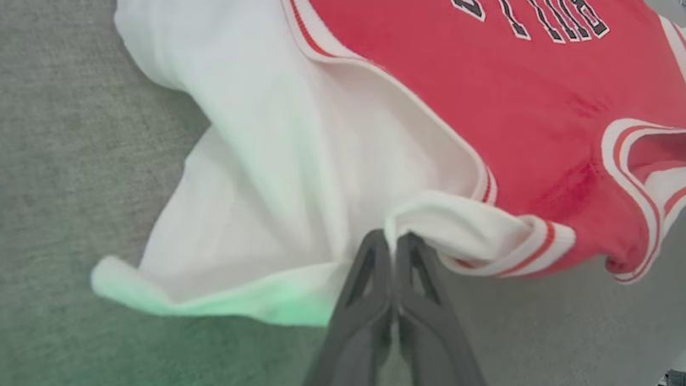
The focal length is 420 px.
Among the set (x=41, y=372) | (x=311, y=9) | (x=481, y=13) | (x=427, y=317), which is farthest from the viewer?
(x=481, y=13)

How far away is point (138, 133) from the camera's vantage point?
0.118 m

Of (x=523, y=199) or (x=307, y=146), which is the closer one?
(x=307, y=146)

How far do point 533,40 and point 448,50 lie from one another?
0.229ft

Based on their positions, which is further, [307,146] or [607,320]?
[607,320]

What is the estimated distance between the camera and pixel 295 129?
116mm

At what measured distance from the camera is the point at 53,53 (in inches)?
4.61

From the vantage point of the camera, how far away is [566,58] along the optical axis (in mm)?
220

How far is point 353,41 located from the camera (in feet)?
0.518

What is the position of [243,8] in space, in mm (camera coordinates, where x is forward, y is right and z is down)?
(130, -31, -57)

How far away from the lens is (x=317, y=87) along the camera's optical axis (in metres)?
0.126

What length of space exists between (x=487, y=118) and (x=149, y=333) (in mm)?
142

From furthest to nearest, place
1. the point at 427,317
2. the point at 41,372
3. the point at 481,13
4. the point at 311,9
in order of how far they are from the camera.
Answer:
the point at 481,13
the point at 311,9
the point at 41,372
the point at 427,317

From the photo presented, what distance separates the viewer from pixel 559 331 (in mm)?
157

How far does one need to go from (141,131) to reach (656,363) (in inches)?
8.98

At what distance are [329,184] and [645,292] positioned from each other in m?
0.176

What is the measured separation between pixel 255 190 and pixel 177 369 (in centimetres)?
4.7

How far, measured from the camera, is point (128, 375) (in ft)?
0.342

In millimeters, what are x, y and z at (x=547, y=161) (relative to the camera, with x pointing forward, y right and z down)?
(173, 90, -14)

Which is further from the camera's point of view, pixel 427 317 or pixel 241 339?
pixel 241 339

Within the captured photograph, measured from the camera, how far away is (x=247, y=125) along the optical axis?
11.4 cm

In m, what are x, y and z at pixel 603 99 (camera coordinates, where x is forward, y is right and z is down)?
(0.215, 0.146, -0.052)

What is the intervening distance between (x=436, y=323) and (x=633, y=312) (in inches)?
6.37
